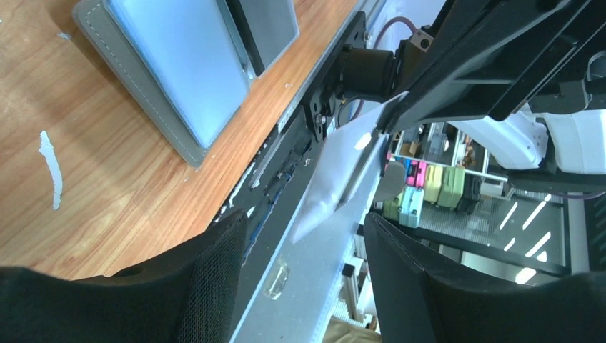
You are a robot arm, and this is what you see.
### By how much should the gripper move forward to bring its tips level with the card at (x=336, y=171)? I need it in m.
0.017m.

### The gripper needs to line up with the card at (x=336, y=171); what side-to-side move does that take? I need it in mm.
Right: 14mm.

